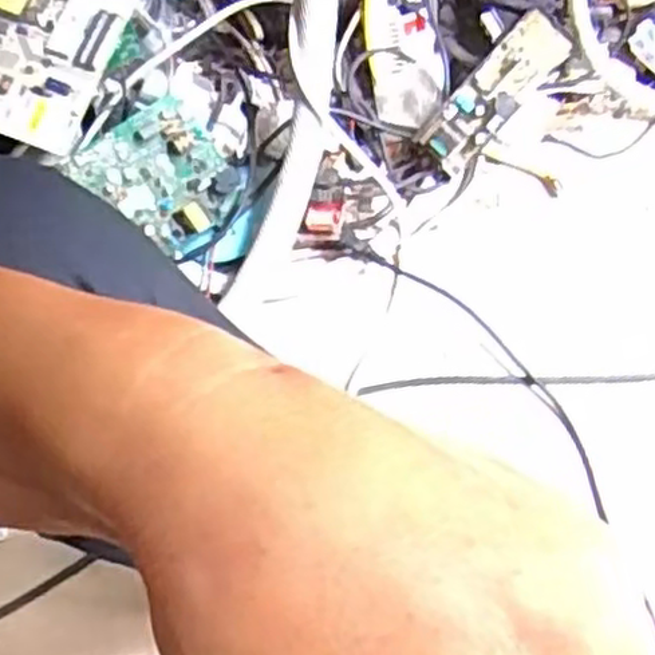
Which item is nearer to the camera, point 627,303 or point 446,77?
point 627,303

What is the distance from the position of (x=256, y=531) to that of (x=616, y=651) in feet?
0.214

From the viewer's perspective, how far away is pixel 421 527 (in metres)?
0.150

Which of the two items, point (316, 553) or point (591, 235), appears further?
point (591, 235)

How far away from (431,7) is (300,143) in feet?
0.703

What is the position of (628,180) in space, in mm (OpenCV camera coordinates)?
(319, -156, 917)

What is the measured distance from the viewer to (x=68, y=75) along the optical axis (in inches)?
30.04

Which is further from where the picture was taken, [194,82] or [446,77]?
[446,77]

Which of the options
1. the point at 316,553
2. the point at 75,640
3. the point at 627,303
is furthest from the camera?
the point at 627,303

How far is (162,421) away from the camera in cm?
15.7

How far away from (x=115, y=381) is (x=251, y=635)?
0.050 m

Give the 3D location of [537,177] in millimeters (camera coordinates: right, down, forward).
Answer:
(219, -156, 909)

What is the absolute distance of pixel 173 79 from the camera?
86.3cm

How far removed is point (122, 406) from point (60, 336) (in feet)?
0.074

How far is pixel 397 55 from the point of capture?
2.991 feet

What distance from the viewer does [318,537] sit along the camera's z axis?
0.146 metres

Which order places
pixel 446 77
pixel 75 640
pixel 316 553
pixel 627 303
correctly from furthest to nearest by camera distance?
1. pixel 446 77
2. pixel 627 303
3. pixel 75 640
4. pixel 316 553

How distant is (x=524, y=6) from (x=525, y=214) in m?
0.206

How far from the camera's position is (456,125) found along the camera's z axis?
86.1 centimetres

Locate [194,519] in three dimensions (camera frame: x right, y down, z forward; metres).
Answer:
(-0.022, 0.032, 0.151)

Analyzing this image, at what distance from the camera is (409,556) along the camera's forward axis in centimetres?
14.7

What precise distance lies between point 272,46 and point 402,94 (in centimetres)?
14.9

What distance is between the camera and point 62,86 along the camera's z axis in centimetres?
76.3
